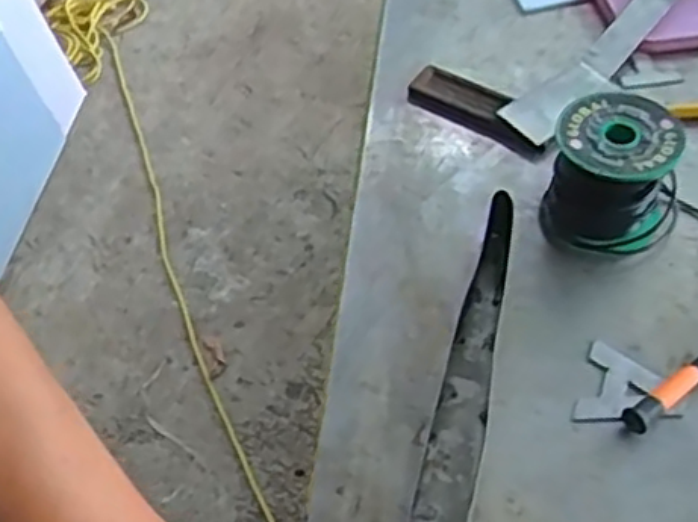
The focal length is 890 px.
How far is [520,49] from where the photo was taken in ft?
2.24

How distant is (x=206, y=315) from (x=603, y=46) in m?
0.96

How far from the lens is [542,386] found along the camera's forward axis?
0.48m

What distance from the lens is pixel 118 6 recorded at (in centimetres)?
206.5

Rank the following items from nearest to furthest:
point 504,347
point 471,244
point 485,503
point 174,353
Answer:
point 485,503
point 504,347
point 471,244
point 174,353

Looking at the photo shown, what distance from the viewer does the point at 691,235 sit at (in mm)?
555

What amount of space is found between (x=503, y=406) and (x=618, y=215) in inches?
5.43

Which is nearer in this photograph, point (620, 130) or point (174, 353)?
point (620, 130)

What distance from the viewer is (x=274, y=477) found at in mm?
1279

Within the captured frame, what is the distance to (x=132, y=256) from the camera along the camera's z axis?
1.59 metres

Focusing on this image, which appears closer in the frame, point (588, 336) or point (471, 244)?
point (588, 336)

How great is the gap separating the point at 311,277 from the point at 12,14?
0.77 meters

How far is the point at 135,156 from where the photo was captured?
1750 millimetres

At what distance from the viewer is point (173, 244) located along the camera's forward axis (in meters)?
1.61

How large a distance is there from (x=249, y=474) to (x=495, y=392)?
0.88 metres

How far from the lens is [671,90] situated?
64.8cm

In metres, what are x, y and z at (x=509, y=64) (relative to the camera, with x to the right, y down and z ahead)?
(0.117, -0.143, 0.671)

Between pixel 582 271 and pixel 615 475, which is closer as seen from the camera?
pixel 615 475

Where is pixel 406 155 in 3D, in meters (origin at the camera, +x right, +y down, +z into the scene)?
(0.039, -0.071, 0.616)

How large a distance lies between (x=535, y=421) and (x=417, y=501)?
0.08 m

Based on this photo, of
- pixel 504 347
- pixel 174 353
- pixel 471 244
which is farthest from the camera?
pixel 174 353

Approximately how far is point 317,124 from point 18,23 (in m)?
0.60

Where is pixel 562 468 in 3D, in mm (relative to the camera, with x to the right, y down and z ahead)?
(109, 106, 455)
